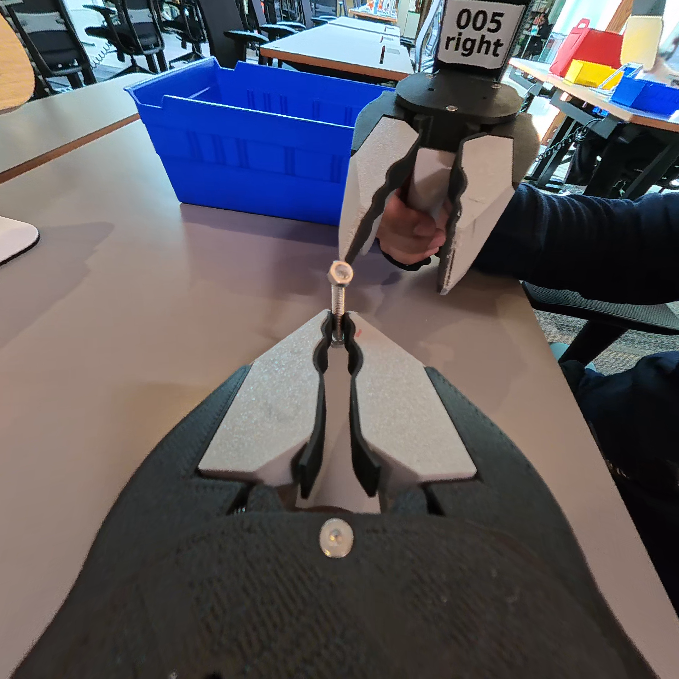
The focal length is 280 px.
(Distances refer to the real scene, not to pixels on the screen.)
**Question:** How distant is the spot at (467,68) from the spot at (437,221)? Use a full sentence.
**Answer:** The real-world distance between the spot at (437,221) and the spot at (467,68) is approximately 0.088 m.

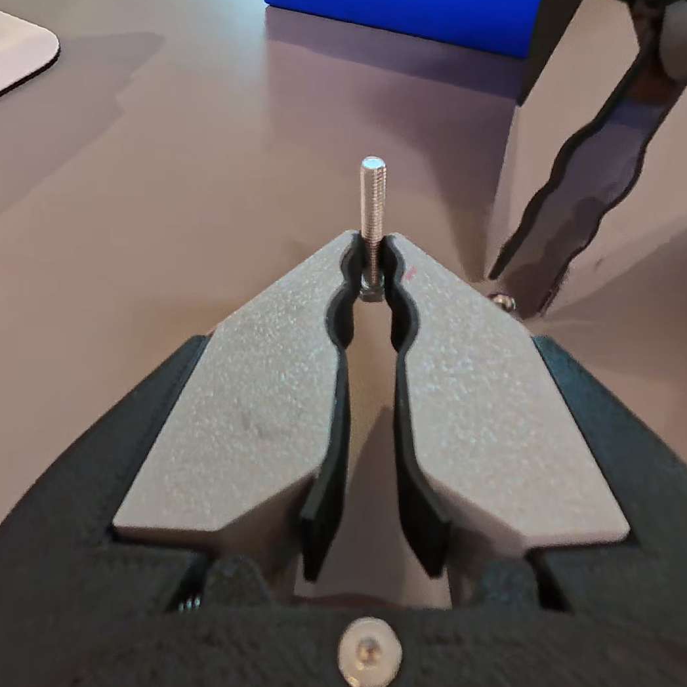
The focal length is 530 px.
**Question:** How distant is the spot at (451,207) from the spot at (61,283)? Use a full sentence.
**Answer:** The real-world distance between the spot at (61,283) and the spot at (451,207) is approximately 0.170 m.

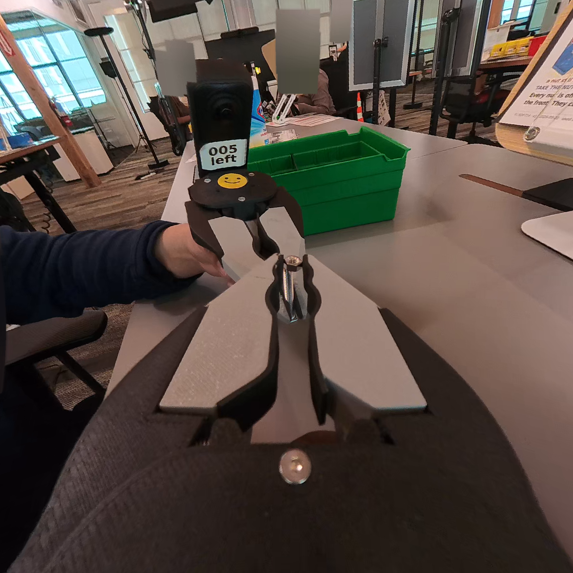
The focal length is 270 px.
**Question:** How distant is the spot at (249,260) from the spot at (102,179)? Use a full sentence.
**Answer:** The real-world distance between the spot at (102,179) and the spot at (249,260) is approximately 5.860 m.

